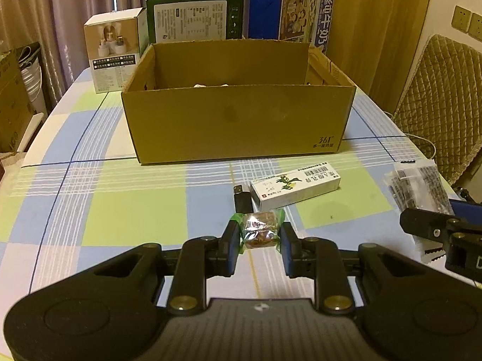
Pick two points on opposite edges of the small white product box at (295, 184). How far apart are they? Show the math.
True size ≈ 4.4 cm
Opposite edges: (291, 170), (300, 201)
Size in the image = sqrt((300 - 291)^2 + (201 - 170)^2) = 32 px
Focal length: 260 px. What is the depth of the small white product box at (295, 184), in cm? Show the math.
Depth = focal length * true size / size in the image = 260 * 4.4 / 32 = 35.8 cm
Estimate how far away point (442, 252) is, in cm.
15.1
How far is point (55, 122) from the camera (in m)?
0.46
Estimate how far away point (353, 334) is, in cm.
4.8
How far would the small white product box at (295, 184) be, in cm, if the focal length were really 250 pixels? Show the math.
Depth = focal length * true size / size in the image = 250 * 4.4 / 32 = 34.4 cm
